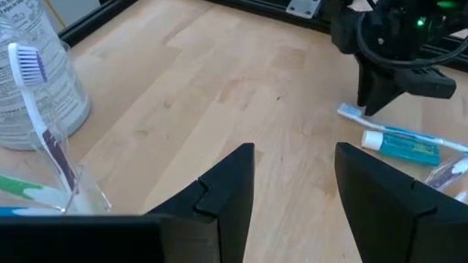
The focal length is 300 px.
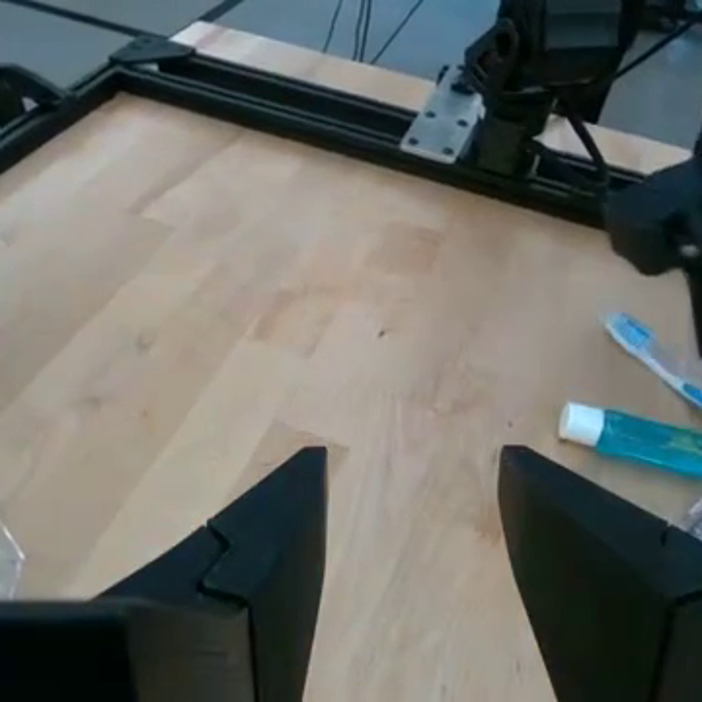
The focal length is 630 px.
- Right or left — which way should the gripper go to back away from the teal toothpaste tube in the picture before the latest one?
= left
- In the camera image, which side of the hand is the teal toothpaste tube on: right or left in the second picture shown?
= right
